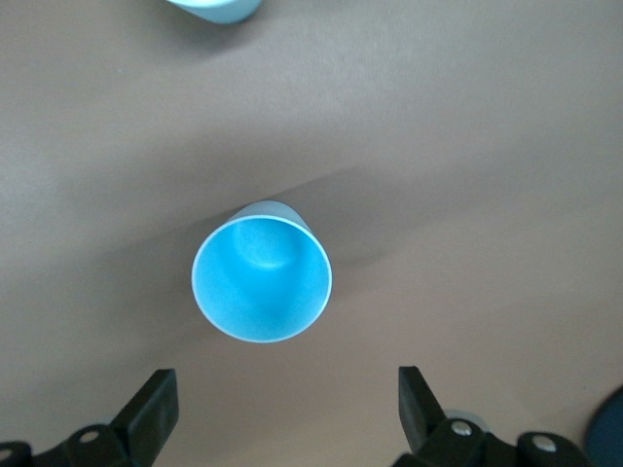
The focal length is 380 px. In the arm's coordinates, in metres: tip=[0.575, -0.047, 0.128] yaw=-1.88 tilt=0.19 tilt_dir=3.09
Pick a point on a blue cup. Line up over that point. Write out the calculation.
Blue cup: pixel (263, 276)
Spot straight below the gripper: (289, 275)
Offset right in the image ≈ -0.019 m
Offset up in the image ≈ -0.005 m
Image right, in the arm's axes = (cos(yaw), sin(yaw)) = (cos(-1.88), sin(-1.88)) = (-0.304, -0.953)
Image up, in the arm's axes = (-sin(yaw), cos(yaw)) = (0.953, -0.304)
Move = offset right · image right + offset up · image up = -0.019 · (-0.304, -0.953) + (-0.005) · (0.953, -0.304) = (0.001, 0.020) m
Goal = tip + move = (0.575, -0.047) + (0.001, 0.020) = (0.576, -0.027) m
Distance to move = √(0.001² + 0.020²) = 0.02002 m
Lined up before the move (within 0.02 m)? 0.02002 ≥ 0.02, so no
